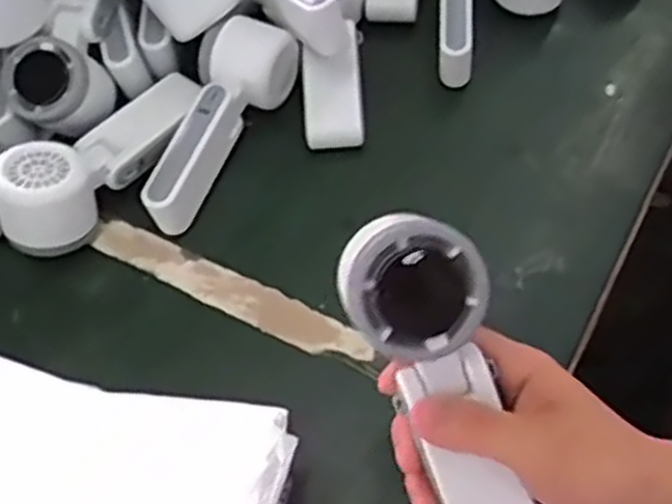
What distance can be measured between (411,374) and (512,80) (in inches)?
13.38

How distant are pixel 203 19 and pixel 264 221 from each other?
0.154 metres

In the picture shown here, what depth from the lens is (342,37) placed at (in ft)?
1.924

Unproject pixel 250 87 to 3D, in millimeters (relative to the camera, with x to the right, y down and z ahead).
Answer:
(-59, -116, 586)

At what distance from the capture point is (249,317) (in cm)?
53.5

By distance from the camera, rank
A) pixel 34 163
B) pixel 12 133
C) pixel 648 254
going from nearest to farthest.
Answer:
pixel 34 163 < pixel 12 133 < pixel 648 254

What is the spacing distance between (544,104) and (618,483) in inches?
13.42

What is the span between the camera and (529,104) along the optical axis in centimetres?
60.0

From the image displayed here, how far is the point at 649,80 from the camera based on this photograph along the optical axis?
0.616 m

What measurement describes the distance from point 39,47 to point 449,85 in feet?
0.942

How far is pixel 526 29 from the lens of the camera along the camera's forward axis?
63.9cm

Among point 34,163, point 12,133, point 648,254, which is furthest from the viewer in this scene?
point 648,254

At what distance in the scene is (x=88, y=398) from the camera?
471 millimetres

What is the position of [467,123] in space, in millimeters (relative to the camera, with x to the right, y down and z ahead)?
(98, -95, 594)

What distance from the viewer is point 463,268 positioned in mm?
331

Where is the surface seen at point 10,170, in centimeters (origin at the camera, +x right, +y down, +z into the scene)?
(-19.9, -5.0, 53.1)

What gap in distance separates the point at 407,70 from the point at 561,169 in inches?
5.77

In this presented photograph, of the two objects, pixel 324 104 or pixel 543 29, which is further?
pixel 543 29

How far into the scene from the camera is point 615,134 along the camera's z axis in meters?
0.567

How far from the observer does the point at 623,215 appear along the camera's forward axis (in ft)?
1.763

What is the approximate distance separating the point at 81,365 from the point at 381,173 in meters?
0.238

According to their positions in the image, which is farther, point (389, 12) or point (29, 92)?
point (389, 12)
